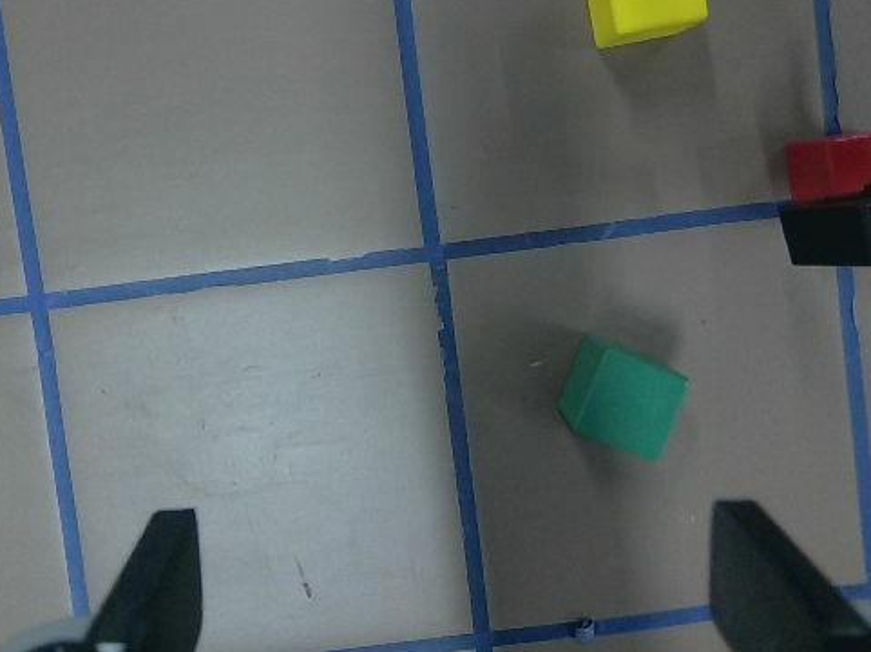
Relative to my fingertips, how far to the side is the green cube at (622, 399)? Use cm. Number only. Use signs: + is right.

11.4

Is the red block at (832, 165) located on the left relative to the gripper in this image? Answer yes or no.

No.

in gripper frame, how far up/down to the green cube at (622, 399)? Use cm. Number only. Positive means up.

-7.1

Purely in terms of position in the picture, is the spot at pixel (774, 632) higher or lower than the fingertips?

Lower.

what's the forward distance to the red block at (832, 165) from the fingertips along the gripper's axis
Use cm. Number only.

29.9

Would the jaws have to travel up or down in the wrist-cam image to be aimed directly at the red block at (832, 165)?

up

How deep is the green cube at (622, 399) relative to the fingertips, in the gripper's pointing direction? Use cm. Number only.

28.8

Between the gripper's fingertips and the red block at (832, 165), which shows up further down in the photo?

The gripper's fingertips.

